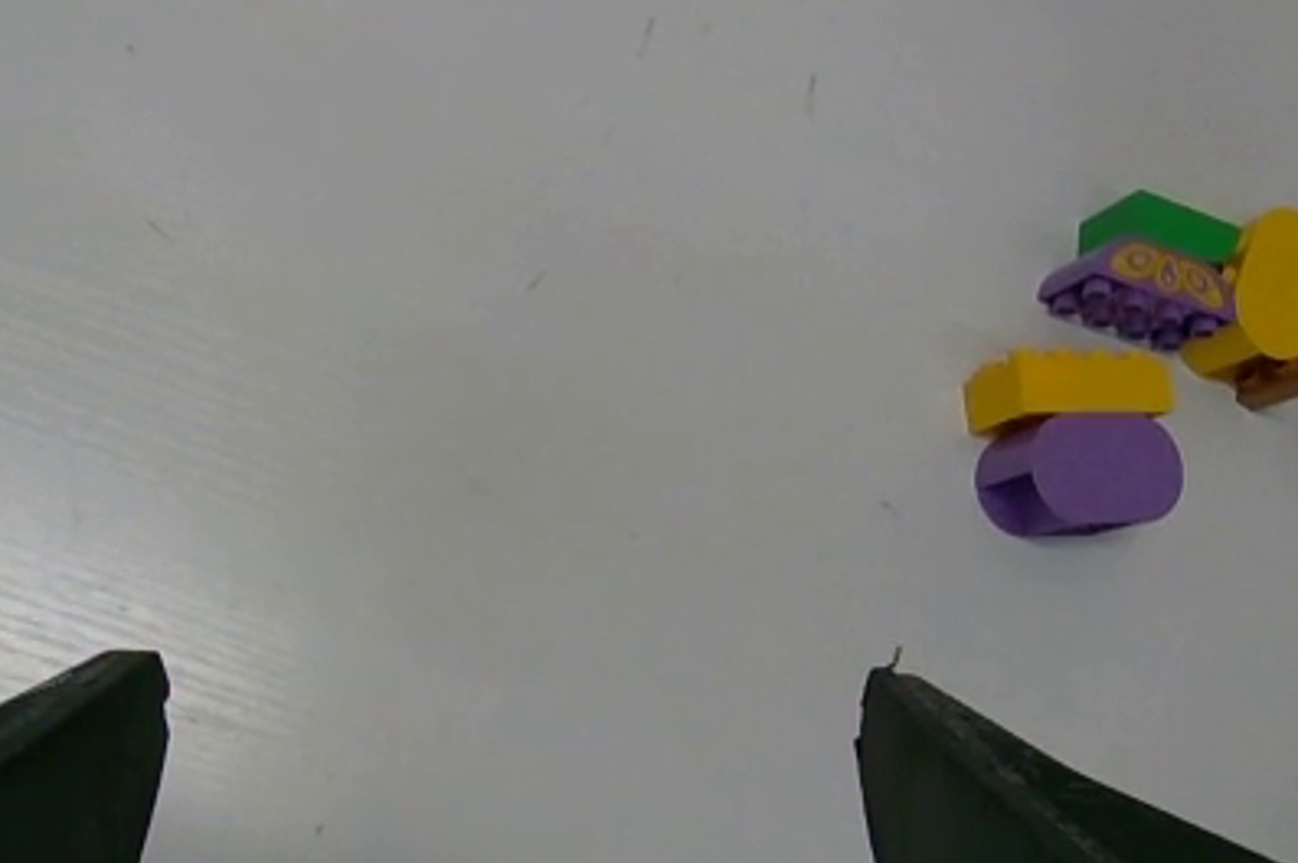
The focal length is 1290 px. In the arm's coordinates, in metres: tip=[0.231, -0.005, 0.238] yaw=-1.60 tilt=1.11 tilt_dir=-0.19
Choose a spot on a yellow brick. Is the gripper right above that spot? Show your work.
Yellow brick: at (1031, 387)
Spot straight below the gripper: (279, 762)
Gap right in the picture ≈ 0.237 m
Gap up in the picture ≈ 0.128 m
Picture right, in the arm's axes = (cos(yaw), sin(yaw)) = (cos(-1.60), sin(-1.60)) = (-0.029, -1.000)
Picture up, in the arm's axes = (-sin(yaw), cos(yaw)) = (1.000, -0.029)
Move = gap right · picture right + gap up · picture up = 0.237 · (-0.029, -1.000) + 0.128 · (1.000, -0.029) = (0.121, -0.241) m
Goal = tip + move = (0.231, -0.005) + (0.121, -0.241) = (0.352, -0.246) m
Length of the move = √(0.121² + (-0.241)²) = 0.270 m
Lined up (within 0.02 m)? 0.270 ≥ 0.02, so no
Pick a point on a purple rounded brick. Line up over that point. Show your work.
Purple rounded brick: at (1067, 472)
Spot straight below the gripper: (279, 762)
Gap right in the picture ≈ 0.249 m
Gap up in the picture ≈ 0.099 m
Picture right, in the arm's axes = (cos(yaw), sin(yaw)) = (cos(-1.60), sin(-1.60)) = (-0.029, -1.000)
Picture up, in the arm's axes = (-sin(yaw), cos(yaw)) = (1.000, -0.029)
Move = gap right · picture right + gap up · picture up = 0.249 · (-0.029, -1.000) + 0.099 · (1.000, -0.029) = (0.092, -0.252) m
Goal = tip + move = (0.231, -0.005) + (0.092, -0.252) = (0.323, -0.257) m
Length of the move = √(0.092² + (-0.252)²) = 0.268 m
Lined up to begin with (within 0.02 m)? 0.268 ≥ 0.02, so no
